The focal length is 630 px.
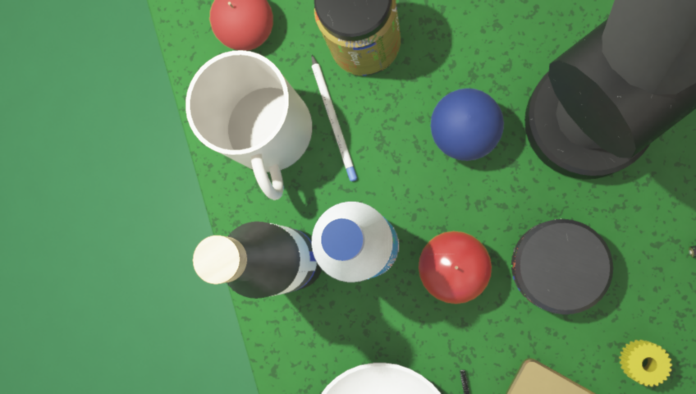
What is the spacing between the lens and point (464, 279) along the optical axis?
1.781 ft

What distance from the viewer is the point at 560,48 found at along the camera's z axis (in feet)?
2.00

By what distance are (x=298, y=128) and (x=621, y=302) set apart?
34.0 cm

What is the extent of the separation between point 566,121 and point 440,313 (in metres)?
0.21

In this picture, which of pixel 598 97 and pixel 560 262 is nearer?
pixel 598 97

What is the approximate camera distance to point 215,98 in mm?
593

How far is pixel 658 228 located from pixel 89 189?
3.610ft

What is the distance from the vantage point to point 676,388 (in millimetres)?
566

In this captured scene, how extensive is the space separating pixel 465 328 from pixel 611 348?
13.3cm

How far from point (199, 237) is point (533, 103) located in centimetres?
85.2

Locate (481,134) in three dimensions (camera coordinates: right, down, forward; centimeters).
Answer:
(11.7, -5.5, 55.1)

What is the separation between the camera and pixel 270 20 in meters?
0.62

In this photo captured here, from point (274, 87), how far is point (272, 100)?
0.01m

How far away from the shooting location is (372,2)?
0.52m

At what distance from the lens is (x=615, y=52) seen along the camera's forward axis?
382 mm

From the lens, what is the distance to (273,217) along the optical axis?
0.63m

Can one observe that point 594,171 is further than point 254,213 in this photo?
No

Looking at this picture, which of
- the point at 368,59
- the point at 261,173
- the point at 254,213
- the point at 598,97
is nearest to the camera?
the point at 598,97

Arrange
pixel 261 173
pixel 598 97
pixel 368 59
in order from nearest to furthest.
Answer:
pixel 598 97, pixel 261 173, pixel 368 59

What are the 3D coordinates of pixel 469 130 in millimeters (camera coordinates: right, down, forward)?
(106, -58, 549)

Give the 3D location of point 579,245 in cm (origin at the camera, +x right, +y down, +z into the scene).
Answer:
(20.5, 4.3, 55.6)

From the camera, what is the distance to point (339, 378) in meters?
0.58
